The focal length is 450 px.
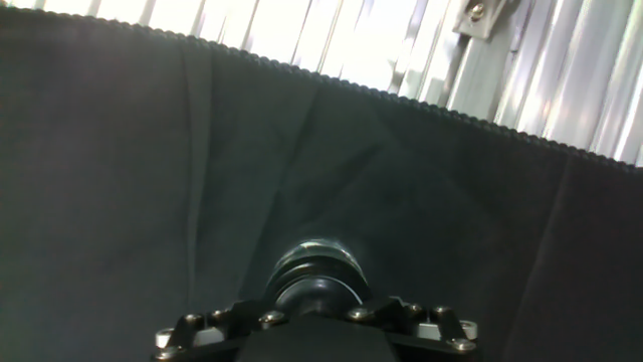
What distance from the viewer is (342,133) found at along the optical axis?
0.351 meters

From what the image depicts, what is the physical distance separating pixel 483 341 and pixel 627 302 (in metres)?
0.117

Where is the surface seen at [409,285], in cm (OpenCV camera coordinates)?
(6.6, 8.4, 35.2)

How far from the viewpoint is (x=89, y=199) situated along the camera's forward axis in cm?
34.6

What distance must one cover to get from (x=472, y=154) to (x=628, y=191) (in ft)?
0.412

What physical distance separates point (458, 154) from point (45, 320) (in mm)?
340

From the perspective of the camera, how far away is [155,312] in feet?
1.140

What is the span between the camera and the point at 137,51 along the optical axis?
1.135ft

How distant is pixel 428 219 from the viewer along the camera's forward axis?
0.353 meters

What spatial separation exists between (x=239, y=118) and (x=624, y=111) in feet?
0.987

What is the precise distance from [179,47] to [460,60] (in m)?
0.217

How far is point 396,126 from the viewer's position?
35.2 centimetres

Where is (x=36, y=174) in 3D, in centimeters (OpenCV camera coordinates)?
(-21.7, -0.2, 34.5)

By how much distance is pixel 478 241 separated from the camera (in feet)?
1.159

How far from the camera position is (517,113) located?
356mm

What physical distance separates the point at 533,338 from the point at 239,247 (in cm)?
23.9

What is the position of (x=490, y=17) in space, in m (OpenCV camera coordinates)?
(0.127, -0.121, 0.348)

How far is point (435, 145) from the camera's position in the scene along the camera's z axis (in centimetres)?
35.3
